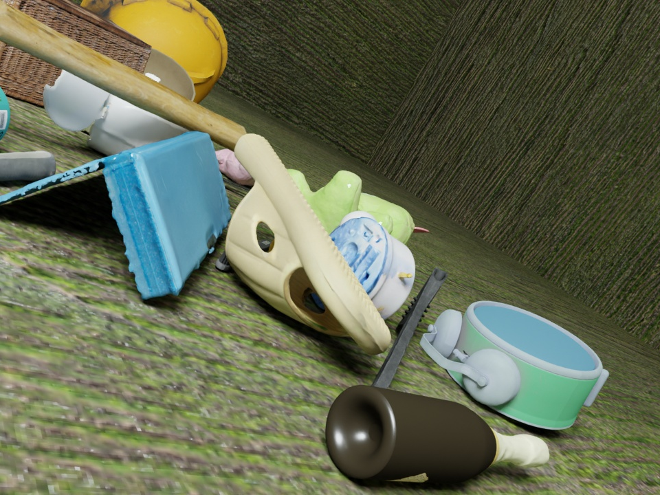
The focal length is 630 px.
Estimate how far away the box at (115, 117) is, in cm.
61.7
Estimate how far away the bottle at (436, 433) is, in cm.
36.7
